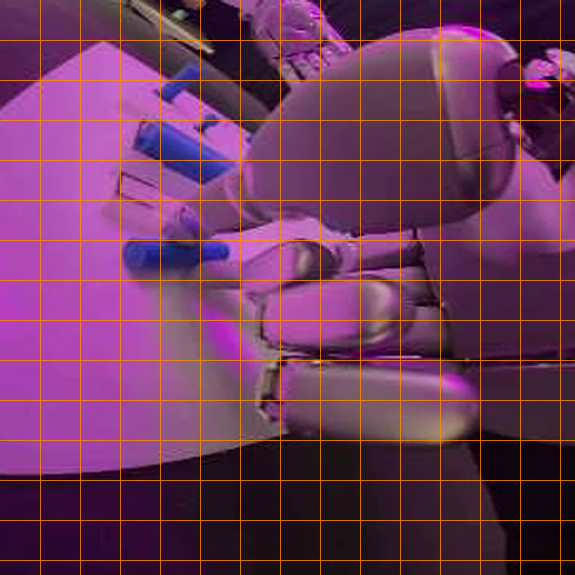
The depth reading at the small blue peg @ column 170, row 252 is 0.12 m.
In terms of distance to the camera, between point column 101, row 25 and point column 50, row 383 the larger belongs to point column 101, row 25.
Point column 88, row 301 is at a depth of 0.09 m.
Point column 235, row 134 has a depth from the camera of 0.29 m.
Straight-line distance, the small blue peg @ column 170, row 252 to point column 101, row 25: 0.40 m.
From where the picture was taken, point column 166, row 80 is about 0.24 m away.
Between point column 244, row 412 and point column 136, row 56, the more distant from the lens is point column 136, row 56.
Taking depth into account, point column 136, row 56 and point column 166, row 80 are 0.06 m apart.
